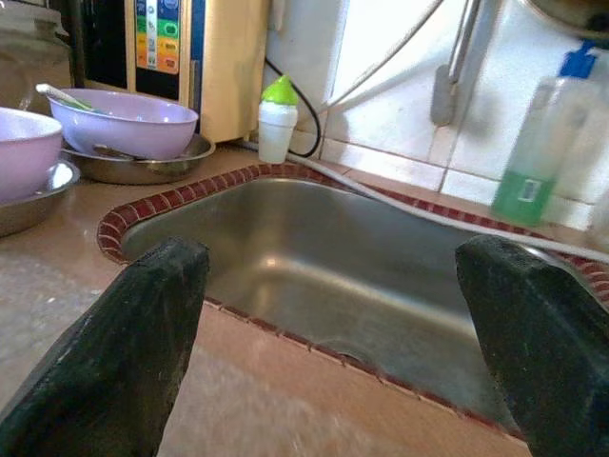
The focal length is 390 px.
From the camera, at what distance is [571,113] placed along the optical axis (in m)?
0.421

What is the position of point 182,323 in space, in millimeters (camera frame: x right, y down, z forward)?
(-26, 21, 80)

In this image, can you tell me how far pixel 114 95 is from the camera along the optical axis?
44.5 centimetres

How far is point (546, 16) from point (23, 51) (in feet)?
1.957

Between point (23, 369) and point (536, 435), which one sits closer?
point (536, 435)

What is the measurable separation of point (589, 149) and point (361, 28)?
0.335 m

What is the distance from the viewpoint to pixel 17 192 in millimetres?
247

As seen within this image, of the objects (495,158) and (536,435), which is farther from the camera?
(495,158)

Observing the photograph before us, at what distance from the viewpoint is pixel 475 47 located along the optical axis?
47.8 cm

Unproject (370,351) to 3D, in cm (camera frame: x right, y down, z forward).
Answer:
(7.8, 15.0, 44.8)

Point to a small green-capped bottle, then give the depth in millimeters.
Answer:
[276,116], 502 millimeters

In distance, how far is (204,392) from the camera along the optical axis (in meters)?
0.165

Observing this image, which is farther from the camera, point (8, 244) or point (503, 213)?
point (503, 213)

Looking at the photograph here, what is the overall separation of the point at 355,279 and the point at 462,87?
29.4 centimetres

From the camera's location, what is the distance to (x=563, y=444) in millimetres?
65

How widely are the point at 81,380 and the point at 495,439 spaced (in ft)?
0.598

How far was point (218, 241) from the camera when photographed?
0.460 m

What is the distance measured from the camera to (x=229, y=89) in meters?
0.500
